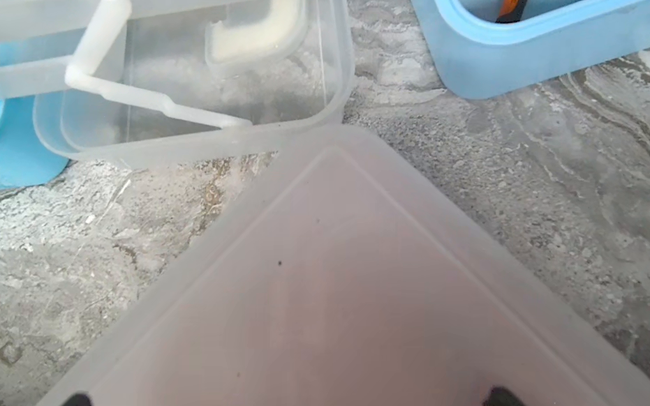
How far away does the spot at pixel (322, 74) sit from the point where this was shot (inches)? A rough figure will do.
Somewhere near 10 inches.

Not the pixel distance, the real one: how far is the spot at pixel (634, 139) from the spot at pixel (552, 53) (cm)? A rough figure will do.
6 centimeters or so.

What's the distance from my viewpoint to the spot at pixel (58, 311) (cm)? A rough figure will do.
Depth: 24 centimeters.

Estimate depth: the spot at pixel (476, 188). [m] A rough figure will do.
Estimated at 0.23 meters.

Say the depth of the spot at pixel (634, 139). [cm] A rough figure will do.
23 centimeters from the camera.

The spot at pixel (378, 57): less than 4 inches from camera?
No.

